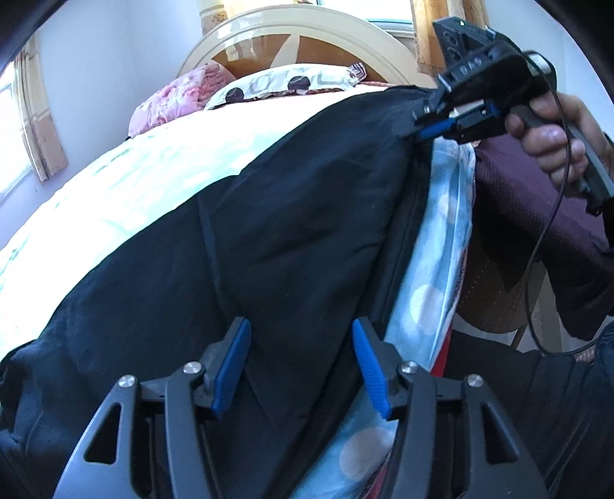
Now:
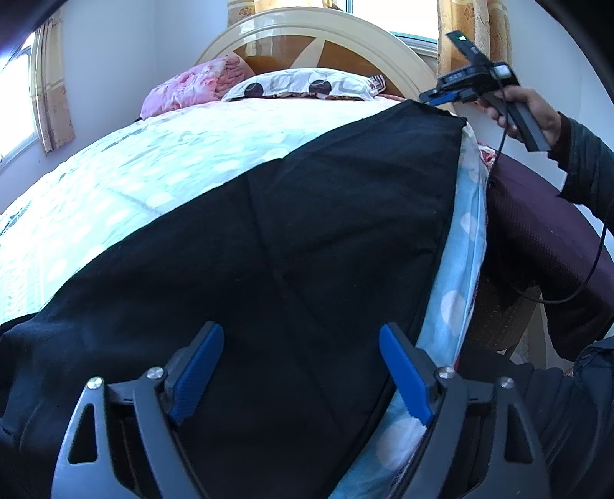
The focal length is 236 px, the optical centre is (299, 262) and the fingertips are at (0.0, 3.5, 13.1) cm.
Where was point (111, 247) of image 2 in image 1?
[89, 272]
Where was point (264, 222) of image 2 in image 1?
[208, 242]
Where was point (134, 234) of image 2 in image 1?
[104, 260]
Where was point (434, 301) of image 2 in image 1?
[402, 297]
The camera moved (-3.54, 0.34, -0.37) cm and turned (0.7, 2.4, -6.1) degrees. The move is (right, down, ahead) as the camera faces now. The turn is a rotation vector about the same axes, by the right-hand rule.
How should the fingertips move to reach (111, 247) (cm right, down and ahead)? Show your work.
In image 1: (89, 272)
Lens distortion: too large to triangulate
Depth ~ 11.8 cm
Right of the camera ~ -12.4 cm
Down from the camera ~ -1.0 cm
Offset = (right, down, depth) - fingertips = (-12.4, -1.0, 11.8) - (0.0, 3.5, 13.1) = (-12.4, -4.5, -1.3) cm
Would closing now pinch that exact spot? no
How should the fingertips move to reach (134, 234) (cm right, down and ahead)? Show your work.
In image 1: (104, 260)
Lens distortion: too large to triangulate
Depth ~ 12.5 cm
Right of the camera ~ -10.8 cm
Down from the camera ~ -1.8 cm
Offset = (right, down, depth) - fingertips = (-10.8, -1.8, 12.5) - (0.0, 3.5, 13.1) = (-10.8, -5.3, -0.6) cm
Would closing now pinch that exact spot? no
